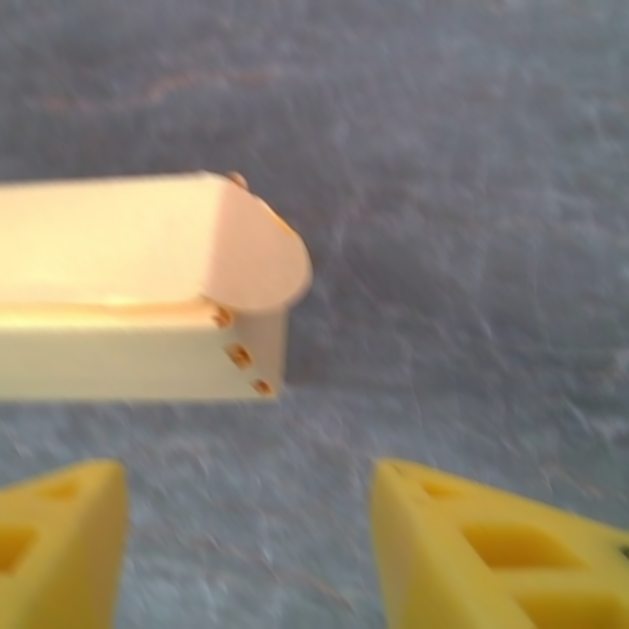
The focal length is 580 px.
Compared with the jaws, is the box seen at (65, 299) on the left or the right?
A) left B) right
A) left
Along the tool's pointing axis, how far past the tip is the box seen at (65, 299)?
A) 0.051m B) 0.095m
A) 0.051m
